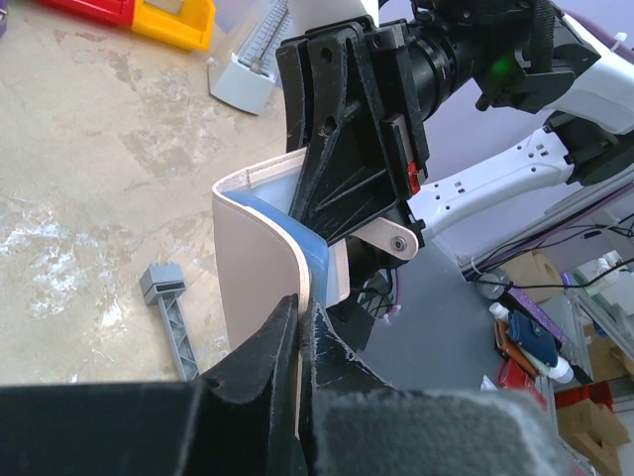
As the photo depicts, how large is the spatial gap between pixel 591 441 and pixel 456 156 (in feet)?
7.72

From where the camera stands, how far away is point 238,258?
186mm

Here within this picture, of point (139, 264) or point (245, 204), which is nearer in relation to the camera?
point (245, 204)

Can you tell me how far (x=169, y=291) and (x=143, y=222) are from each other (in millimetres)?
102

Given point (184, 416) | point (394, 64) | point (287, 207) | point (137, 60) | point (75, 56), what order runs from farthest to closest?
point (137, 60)
point (75, 56)
point (287, 207)
point (394, 64)
point (184, 416)

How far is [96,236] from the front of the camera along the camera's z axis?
39.1cm

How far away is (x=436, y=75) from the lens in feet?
0.74

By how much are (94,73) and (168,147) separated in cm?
13.0

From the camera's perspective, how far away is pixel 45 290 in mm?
337

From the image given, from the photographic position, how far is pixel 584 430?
222.0cm

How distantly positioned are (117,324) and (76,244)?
3.54 inches

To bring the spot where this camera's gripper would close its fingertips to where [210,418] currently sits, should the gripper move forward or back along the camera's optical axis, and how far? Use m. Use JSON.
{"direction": "back", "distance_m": 0.110}

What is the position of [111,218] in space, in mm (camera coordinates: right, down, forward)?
(-227, -24, 410)

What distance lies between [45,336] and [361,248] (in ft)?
1.22

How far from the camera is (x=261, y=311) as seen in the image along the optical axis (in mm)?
184

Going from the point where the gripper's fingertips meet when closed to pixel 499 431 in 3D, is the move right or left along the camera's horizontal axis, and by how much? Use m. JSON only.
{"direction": "right", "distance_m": 0.022}

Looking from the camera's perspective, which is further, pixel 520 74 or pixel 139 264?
pixel 139 264

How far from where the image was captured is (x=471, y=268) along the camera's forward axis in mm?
827

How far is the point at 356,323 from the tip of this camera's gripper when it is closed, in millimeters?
415

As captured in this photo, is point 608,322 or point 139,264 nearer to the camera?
point 139,264

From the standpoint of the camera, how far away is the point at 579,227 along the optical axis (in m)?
0.74

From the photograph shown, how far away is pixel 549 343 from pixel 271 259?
0.78 m

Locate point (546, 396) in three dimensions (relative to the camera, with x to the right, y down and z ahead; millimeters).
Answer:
(444, 308, 761)

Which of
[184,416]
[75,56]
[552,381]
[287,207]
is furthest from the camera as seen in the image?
[552,381]

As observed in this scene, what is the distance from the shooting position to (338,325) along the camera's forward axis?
1.718 feet

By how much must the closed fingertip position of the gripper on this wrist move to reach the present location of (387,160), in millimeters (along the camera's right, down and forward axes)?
(44, -69, 67)

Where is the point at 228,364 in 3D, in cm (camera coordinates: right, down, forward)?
(-2.1, 2.7, 8.4)
